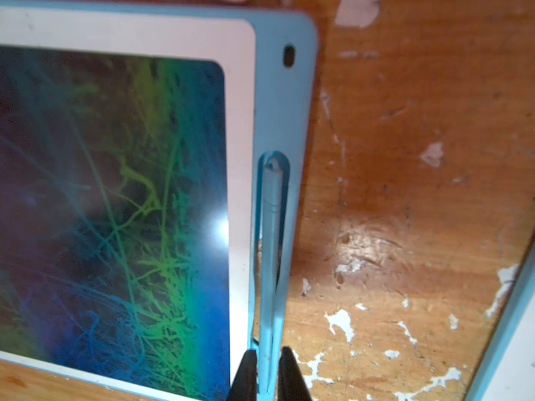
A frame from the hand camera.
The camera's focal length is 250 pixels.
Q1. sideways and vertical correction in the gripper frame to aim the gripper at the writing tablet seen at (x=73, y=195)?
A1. Left: 80 millimetres; up: 51 millimetres

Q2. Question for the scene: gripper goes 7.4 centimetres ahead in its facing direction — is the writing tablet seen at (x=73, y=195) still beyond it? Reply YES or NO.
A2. NO

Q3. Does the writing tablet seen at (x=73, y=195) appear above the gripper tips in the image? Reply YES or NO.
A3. YES

